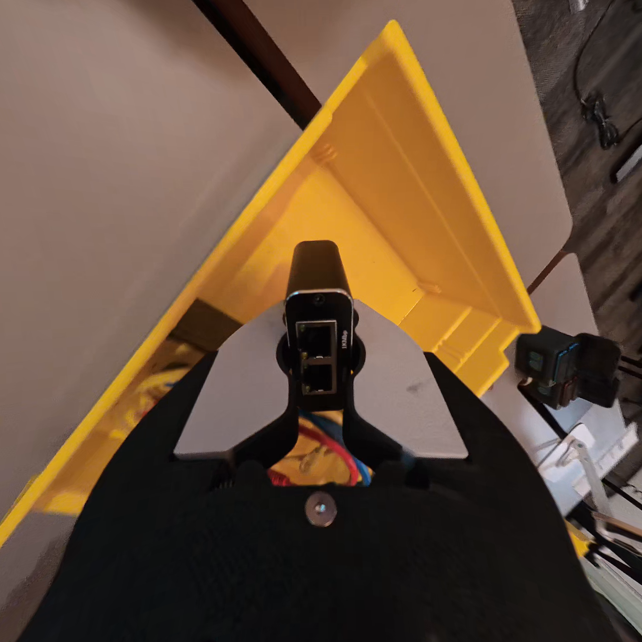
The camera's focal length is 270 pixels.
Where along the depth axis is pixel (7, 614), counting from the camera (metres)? 0.241 m
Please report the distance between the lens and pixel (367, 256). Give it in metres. 0.238 m
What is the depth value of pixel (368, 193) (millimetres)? 190 mm
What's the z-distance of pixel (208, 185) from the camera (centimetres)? 17.4 cm
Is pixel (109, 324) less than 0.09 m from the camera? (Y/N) N
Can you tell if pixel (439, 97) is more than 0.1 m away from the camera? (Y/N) Y
